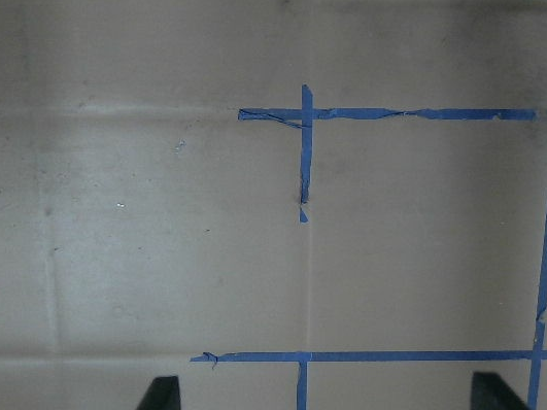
### The point at column 480, row 86 from the point at column 22, row 188, distance? (Unit: inches) A rough figure will do.
17 inches

### What distance is the point at column 480, row 86 from the camera at? (Unit: inches) A rough figure will do.
17 inches

### What's the z-distance of the point at column 322, row 177 from the camera? (Unit: inches) A rough figure will do.
18 inches

### If I'm looking through this camera, how far away is the point at column 182, row 223? (Unit: inches) A rough figure will do.
18 inches

### Estimate the camera's range to the point at column 402, row 110. (Unit: inches) A rough figure will do.
17 inches

